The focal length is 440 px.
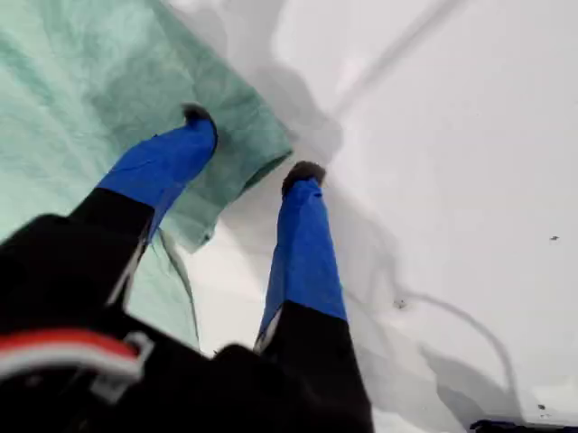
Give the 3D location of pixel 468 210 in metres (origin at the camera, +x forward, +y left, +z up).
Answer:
(0.189, -0.077, 0.003)

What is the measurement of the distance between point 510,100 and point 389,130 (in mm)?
44

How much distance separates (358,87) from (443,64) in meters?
0.032

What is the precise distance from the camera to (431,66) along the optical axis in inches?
6.37

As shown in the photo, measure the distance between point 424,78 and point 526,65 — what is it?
0.108 feet

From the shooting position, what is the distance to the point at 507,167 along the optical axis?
0.173 meters

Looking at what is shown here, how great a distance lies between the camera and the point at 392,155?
0.186 m

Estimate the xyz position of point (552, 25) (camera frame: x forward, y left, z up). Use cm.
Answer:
(14.4, -8.6, 6.2)

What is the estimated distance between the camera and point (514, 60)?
0.501 ft

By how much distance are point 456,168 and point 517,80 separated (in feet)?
0.127

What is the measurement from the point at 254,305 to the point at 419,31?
0.183 metres

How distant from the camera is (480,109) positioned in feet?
0.540

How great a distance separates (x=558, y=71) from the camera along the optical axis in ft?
0.494

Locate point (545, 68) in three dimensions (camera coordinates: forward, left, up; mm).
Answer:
(151, -88, 50)

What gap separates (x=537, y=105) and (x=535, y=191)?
3.5cm

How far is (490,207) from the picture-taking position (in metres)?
0.184

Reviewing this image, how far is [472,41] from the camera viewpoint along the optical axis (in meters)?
0.153

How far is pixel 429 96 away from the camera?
168 millimetres
